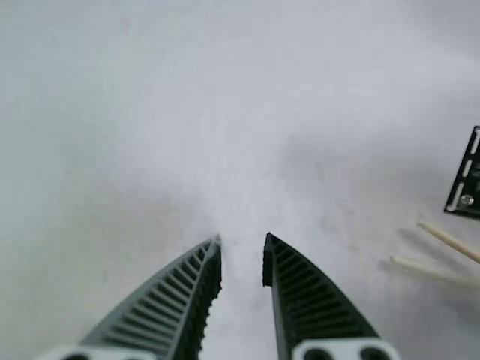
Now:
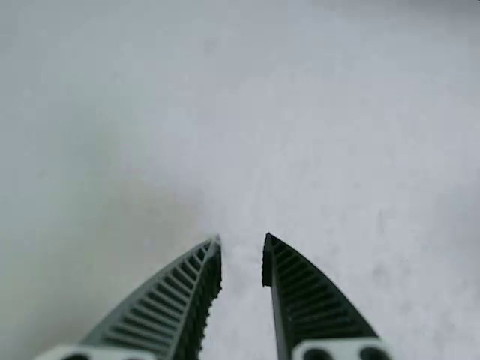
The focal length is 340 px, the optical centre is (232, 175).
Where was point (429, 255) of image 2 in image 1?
[377, 183]
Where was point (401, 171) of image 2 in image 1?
[340, 107]
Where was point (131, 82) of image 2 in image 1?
[56, 73]
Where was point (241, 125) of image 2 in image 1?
[175, 94]
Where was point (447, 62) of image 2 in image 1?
out of view
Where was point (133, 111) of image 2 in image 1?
[64, 102]
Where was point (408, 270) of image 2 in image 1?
[359, 202]
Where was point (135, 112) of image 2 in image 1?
[65, 103]
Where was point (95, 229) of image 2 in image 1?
[50, 227]
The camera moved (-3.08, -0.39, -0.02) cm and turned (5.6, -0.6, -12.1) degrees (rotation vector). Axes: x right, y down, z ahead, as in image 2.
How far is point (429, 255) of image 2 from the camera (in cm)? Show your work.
Match in image 1: (377, 183)
Lens distortion: small
Without the rotation = (377, 183) rotated by (-5.6, 0.6, 12.1) degrees = (374, 248)
Shift in x = 374 − 429 = -55 px
Pixels from centre = 374 − 232 = 142 px
Depth = (focal length × move right − pixels from centre × move ahead) / shift = (340 × (-3.08) − 142 × (-0.02)) / (-55) = (-1047.2 − (-2.84)) / (-55) = -1044.36 / (-55) = 19.0 cm
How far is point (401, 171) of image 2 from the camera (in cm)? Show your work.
Match in image 1: (340, 107)
Lens distortion: small
Without the rotation = (340, 107) rotated by (-5.6, 0.6, 12.1) degrees = (351, 165)
Shift in x = 351 − 401 = -50 px
Pixels from centre = 351 − 232 = 119 px
Depth = (focal length × move right − pixels from centre × move ahead) / shift = (340 × (-3.08) − 119 × (-0.02)) / (-50) = (-1047.2 − (-2.38)) / (-50) = -1044.82 / (-50) = 20.9 cm
